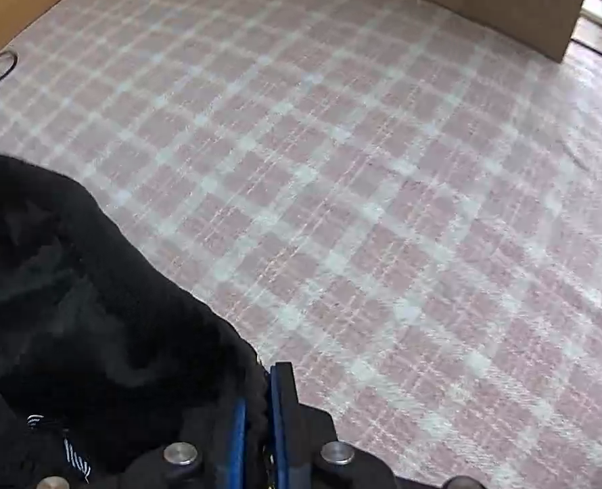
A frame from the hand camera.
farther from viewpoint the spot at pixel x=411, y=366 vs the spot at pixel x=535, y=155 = the spot at pixel x=535, y=155
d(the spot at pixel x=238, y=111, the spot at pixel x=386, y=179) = 11.3 cm
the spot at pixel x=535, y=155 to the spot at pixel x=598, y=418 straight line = 17.0 cm
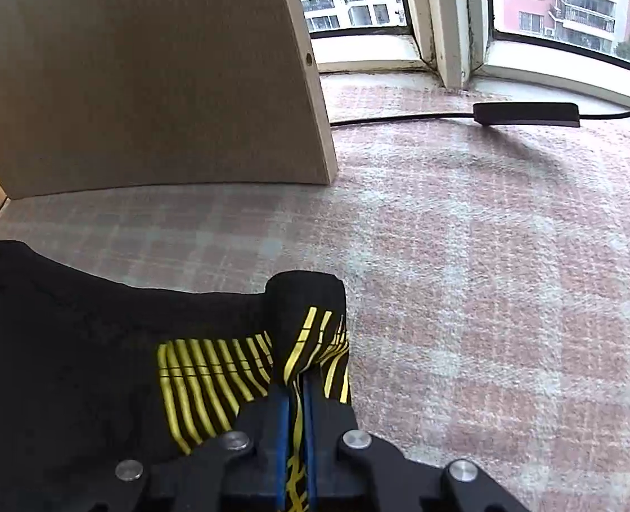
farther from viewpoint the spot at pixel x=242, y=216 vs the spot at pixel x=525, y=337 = the spot at pixel x=242, y=216
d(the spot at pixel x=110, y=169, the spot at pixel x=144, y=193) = 3.4 cm
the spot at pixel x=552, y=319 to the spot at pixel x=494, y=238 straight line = 4.2 cm
